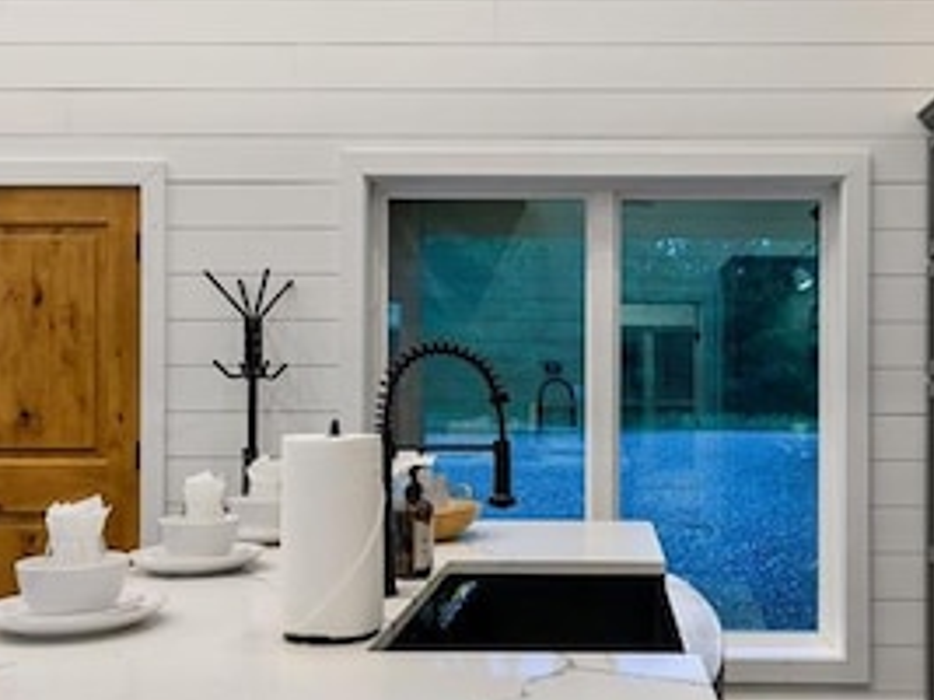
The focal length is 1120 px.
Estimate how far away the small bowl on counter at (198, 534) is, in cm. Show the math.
Edge pixels: (158, 536), (238, 536)
Physical size ~ 15.8 cm
Apparent size = 238 - 158 = 80 px
Depth = focal length * physical size / apparent size = 1120 * 15.8 / 80 = 221.2 cm
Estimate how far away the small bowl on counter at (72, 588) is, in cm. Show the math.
Edge pixels: (16, 583), (126, 579)
Physical size ~ 16.3 cm
Apparent size = sqrt((126 - 16)**2 + (583 - 579)**2) = 110 px
Depth = focal length * physical size / apparent size = 1120 * 16.3 / 110 = 166.0 cm
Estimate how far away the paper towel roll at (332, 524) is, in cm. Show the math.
Edge pixels: (332, 435), (332, 642)
Physical size ~ 29.4 cm
Apparent size = 642 - 435 = 207 px
Depth = focal length * physical size / apparent size = 1120 * 29.4 / 207 = 159.1 cm
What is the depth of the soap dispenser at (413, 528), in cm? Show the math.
Edge pixels: (417, 463), (415, 578)
Physical size ~ 22.3 cm
Apparent size = sqrt((417 - 415)**2 + (578 - 463)**2) = 115 px
Depth = focal length * physical size / apparent size = 1120 * 22.3 / 115 = 217.2 cm
